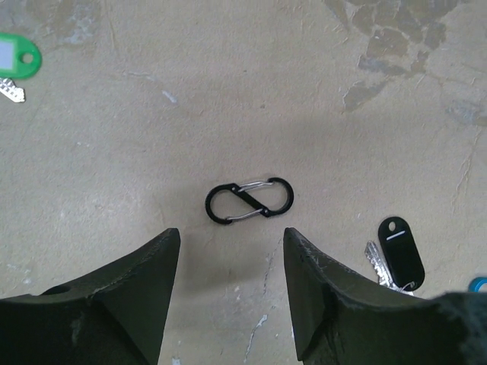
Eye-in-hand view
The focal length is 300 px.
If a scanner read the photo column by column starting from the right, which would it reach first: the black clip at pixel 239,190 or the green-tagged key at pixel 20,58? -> the black clip
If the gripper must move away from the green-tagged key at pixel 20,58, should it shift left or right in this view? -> right
